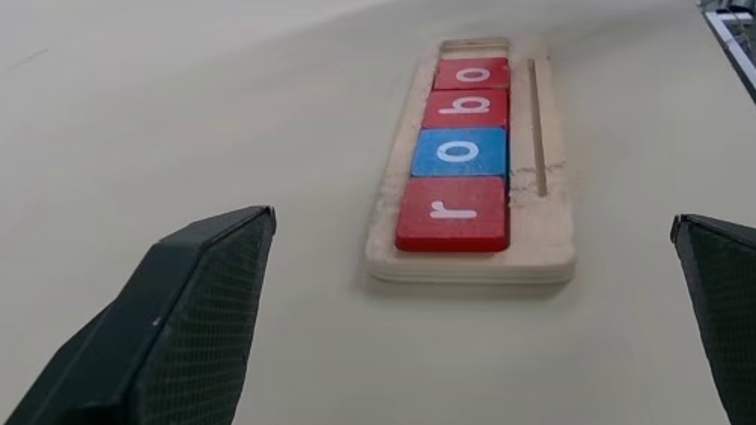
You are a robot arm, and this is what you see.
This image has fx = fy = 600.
The width of the red block near [449, 214] is 3 centimeters.
